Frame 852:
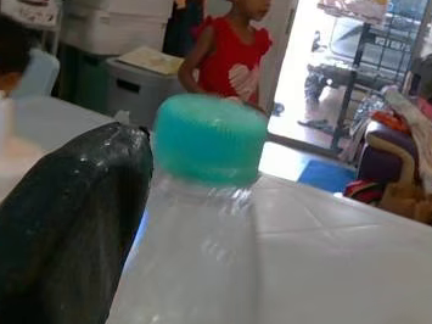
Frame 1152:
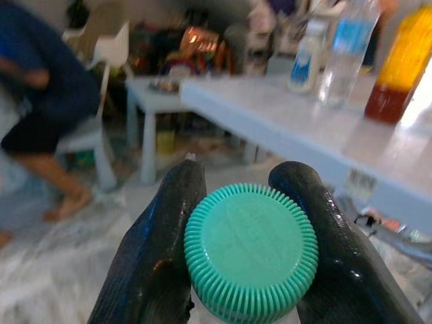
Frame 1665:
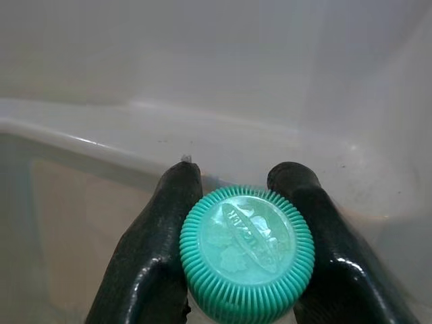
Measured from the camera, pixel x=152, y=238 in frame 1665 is 2.4 inches away.
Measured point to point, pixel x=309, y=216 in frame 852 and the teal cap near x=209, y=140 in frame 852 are 20.4 inches apart.
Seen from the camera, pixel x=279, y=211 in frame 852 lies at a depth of 24.1 inches.
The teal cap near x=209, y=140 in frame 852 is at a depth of 4.8 inches.
